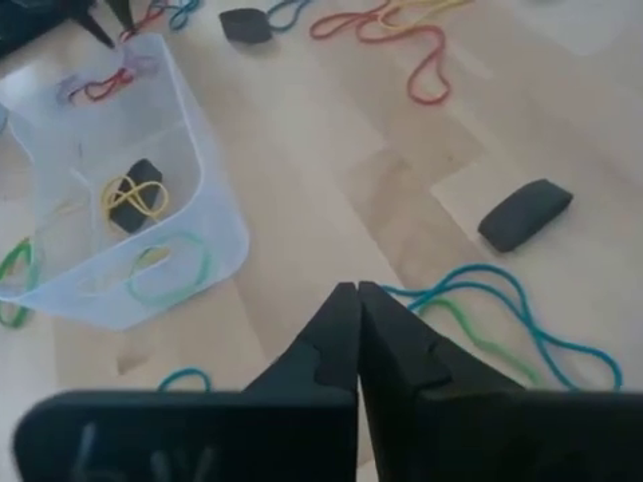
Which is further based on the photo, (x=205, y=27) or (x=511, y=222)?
(x=205, y=27)

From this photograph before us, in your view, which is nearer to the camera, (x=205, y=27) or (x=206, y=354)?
(x=206, y=354)

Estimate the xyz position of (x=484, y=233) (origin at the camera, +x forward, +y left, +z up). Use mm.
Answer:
(251, -93, 4)

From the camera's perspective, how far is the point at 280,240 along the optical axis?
11.72 inches

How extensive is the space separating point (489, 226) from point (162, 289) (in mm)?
203

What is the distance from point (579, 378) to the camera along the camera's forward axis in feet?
0.684

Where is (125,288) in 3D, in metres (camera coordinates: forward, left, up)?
(0.262, 0.120, -0.029)

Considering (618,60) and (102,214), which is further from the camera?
(102,214)

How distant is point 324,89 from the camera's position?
14.26 inches

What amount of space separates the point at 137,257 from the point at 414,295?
16.0cm

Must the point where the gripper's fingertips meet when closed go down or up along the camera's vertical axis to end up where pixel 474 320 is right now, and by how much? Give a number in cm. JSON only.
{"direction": "down", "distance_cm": 2.5}

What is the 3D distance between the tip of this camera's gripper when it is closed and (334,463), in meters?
0.075

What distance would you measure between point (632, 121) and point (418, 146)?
0.128m

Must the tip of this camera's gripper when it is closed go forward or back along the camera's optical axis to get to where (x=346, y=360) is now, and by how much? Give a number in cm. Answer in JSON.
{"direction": "back", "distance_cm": 4.1}

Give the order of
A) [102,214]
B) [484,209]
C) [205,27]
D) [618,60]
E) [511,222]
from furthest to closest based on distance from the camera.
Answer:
1. [205,27]
2. [102,214]
3. [618,60]
4. [484,209]
5. [511,222]

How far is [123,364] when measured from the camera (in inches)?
11.14

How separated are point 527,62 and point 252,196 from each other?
8.72 inches

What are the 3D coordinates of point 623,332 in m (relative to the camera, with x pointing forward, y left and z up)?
(0.213, -0.146, -0.044)

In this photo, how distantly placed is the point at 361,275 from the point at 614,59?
0.740ft

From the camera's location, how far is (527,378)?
0.703 feet

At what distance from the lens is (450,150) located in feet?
0.967

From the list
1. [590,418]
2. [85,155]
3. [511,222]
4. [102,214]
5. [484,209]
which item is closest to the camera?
[590,418]

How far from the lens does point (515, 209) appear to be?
0.244 meters

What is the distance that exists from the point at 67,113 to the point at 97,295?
0.989 feet

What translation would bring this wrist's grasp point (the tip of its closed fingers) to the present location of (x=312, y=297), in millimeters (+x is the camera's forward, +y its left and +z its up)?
(160, 13, -17)

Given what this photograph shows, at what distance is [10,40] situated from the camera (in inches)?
22.45

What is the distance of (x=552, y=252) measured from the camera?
9.51 inches
